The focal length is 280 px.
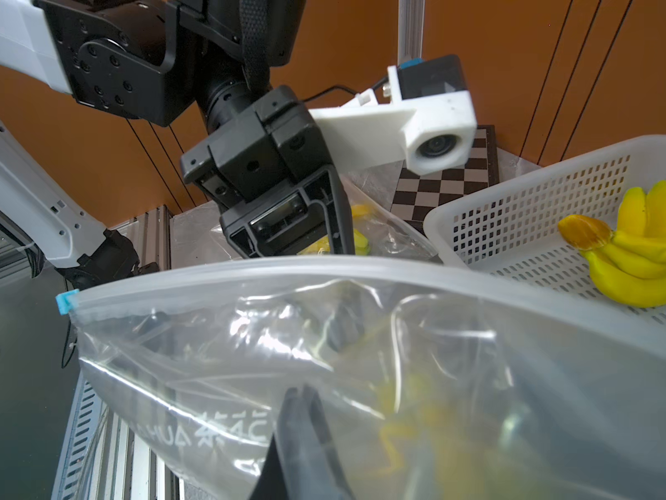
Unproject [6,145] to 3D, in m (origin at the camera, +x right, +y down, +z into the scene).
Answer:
(-0.354, -0.105, 0.262)

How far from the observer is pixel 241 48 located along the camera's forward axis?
165 mm

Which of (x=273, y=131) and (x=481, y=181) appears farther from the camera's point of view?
(x=481, y=181)

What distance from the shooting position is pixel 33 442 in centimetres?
33.5

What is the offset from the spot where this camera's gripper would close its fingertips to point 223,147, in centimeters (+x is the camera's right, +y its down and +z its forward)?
(-4.4, -9.6, 3.7)

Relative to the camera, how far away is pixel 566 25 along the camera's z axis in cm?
47.5

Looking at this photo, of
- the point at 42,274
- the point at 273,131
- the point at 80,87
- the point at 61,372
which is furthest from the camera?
the point at 42,274

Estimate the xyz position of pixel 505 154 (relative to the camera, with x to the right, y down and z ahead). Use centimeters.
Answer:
(35.2, -18.5, 62.0)

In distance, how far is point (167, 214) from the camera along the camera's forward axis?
0.681 metres

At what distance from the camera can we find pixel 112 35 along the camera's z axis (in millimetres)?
153

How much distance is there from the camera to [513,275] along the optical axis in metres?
0.415

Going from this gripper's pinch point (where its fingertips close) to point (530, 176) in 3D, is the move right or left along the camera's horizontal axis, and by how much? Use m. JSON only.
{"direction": "right", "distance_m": 0.260}

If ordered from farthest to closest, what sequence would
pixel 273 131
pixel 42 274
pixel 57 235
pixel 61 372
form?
pixel 42 274, pixel 61 372, pixel 57 235, pixel 273 131

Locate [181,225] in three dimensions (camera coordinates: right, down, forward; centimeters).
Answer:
(-35.6, -5.4, 61.8)

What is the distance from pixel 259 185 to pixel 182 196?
65.9 centimetres

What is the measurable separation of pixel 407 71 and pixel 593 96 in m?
0.510

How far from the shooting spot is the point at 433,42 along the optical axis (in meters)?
0.698

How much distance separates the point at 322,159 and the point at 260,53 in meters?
0.083

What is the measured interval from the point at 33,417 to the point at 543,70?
96.0 centimetres

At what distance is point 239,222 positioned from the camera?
0.148m

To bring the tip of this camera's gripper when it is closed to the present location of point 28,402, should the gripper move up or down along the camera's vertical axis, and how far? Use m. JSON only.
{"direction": "down", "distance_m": 0.164}

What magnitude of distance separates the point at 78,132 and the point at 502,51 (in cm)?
86.5

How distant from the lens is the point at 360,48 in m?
0.691

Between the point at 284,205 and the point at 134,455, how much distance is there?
1.228 feet

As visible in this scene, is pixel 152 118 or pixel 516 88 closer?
pixel 152 118

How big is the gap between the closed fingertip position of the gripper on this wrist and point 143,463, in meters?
0.356

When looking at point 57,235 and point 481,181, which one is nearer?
point 57,235
